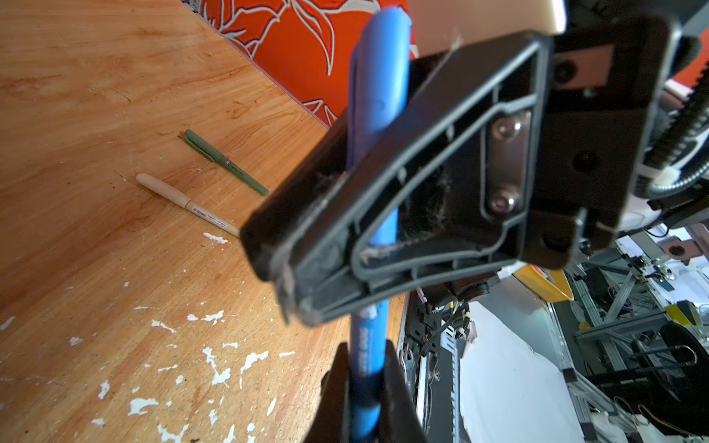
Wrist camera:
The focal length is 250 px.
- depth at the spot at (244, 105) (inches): 19
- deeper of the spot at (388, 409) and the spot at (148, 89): spot at (148, 89)
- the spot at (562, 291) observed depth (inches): 31
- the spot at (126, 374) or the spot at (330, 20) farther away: spot at (330, 20)
